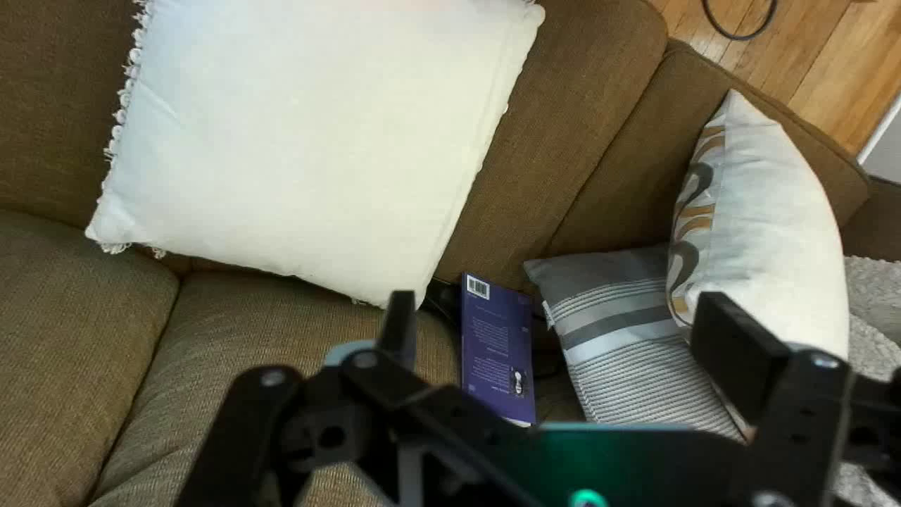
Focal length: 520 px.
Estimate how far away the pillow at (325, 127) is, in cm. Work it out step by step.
Real size ≈ 42.8 cm
Edges: (124, 87), (484, 159)
Apparent size = √((484 − 124)² + (159 − 87)²) = 367 px
Distance from the camera = focal length × real size ÷ apparent size = 520 × 42.8 ÷ 367 = 60.6 cm
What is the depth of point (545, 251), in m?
0.939
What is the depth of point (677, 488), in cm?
8.2
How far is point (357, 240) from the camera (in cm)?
69.1
